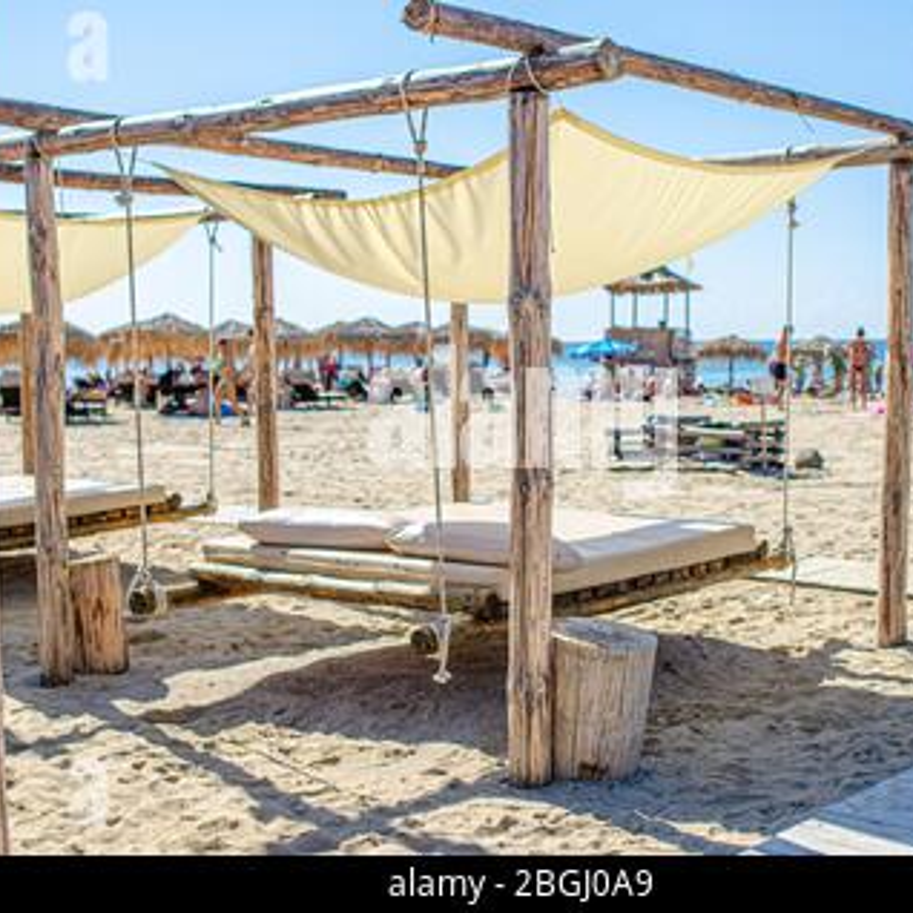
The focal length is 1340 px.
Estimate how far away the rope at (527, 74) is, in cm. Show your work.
Edges: (539, 50), (540, 95)
True size: about 13.5 cm
Size in pixels = sqrt((540 - 539)^2 + (95 - 50)^2) = 45 px
Distance from the camera = focal length * true size / size in pixels = 1340 * 13.5 / 45 = 402.0 cm
